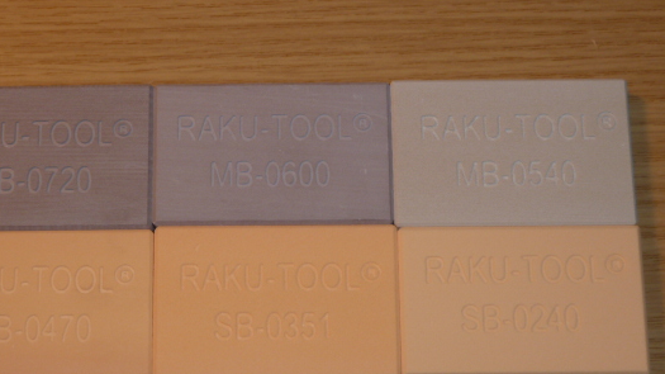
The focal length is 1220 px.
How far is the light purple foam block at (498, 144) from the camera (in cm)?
42.0
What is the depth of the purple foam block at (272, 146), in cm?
42.1
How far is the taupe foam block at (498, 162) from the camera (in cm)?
42.0
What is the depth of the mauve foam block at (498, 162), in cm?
42.0
